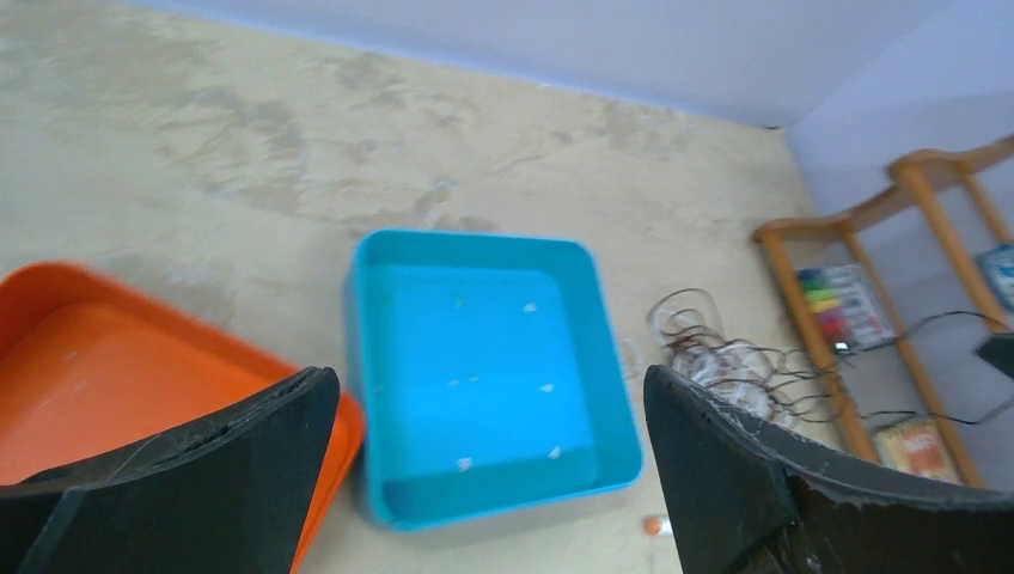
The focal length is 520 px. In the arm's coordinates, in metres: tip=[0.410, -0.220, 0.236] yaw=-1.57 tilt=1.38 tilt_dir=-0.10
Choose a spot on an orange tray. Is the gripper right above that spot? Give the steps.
Orange tray: pixel (90, 335)
Spot straight below the gripper: (369, 475)
Gap right in the picture ≈ -0.158 m
Gap up in the picture ≈ 0.071 m
Picture right, in the arm's axes = (cos(yaw), sin(yaw)) = (cos(-1.57), sin(-1.57)) = (0.001, -1.000)
Picture up, in the arm's axes = (-sin(yaw), cos(yaw)) = (1.000, 0.001)
Move = gap right · picture right + gap up · picture up = -0.158 · (0.001, -1.000) + 0.071 · (1.000, 0.001) = (0.071, 0.158) m
New position = tip + move = (0.410, -0.220) + (0.071, 0.158) = (0.481, -0.062) m
Length of the move = √(0.071² + 0.158²) = 0.173 m
Lined up (within 0.02 m)? 0.173 ≥ 0.02, so no
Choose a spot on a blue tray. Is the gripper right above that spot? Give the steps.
Blue tray: pixel (501, 433)
Spot straight below the gripper: (369, 475)
Gap right in the picture ≈ 0.099 m
Gap up in the picture ≈ 0.045 m
Picture right, in the arm's axes = (cos(yaw), sin(yaw)) = (cos(-1.57), sin(-1.57)) = (0.001, -1.000)
Picture up, in the arm's axes = (-sin(yaw), cos(yaw)) = (1.000, 0.001)
Move = gap right · picture right + gap up · picture up = 0.099 · (0.001, -1.000) + 0.045 · (1.000, 0.001) = (0.045, -0.099) m
New position = tip + move = (0.410, -0.220) + (0.045, -0.099) = (0.455, -0.319) m
Length of the move = √(0.045² + (-0.099)²) = 0.109 m
Lined up (within 0.02 m)? 0.109 ≥ 0.02, so no
